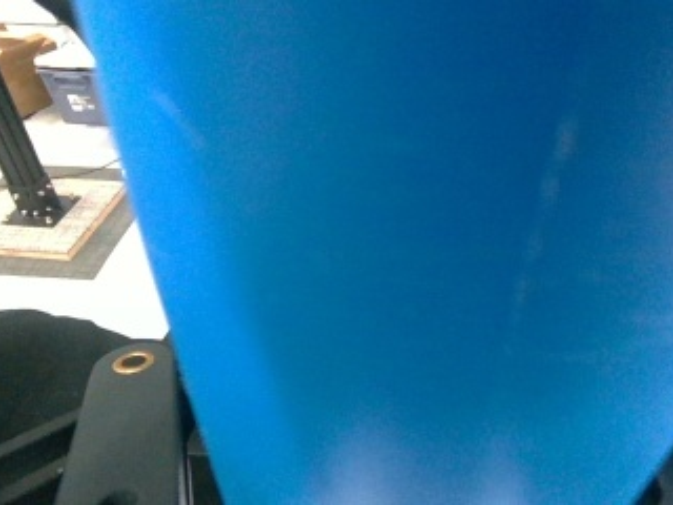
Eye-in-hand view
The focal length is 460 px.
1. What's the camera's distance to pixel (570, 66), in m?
0.038 m
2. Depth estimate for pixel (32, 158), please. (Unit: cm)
174.2 cm
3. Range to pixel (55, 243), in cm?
164.0 cm
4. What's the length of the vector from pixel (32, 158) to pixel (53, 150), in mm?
620 mm
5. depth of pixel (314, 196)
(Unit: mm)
45 mm
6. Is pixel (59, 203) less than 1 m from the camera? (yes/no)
No
